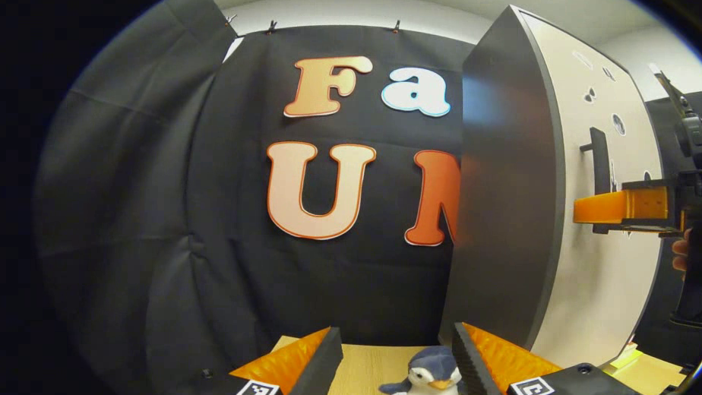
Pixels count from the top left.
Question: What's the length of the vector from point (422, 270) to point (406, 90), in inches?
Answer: My estimate is 25.6 in.

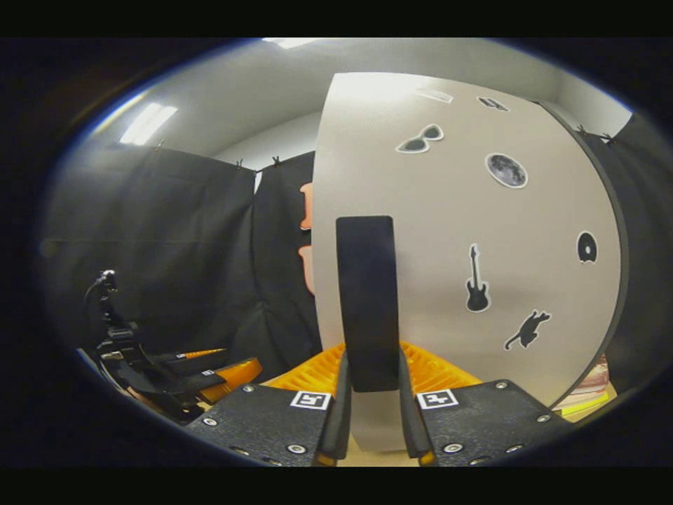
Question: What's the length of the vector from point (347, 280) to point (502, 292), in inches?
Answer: My estimate is 4.5 in.

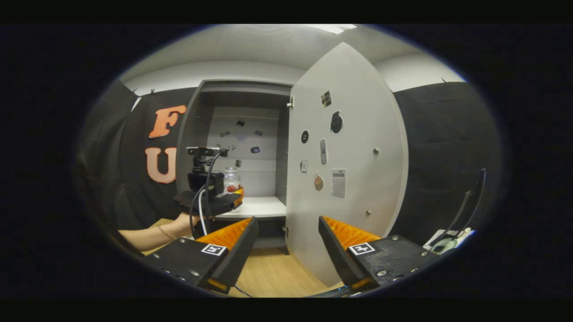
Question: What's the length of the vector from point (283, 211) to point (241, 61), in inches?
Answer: My estimate is 55.6 in.

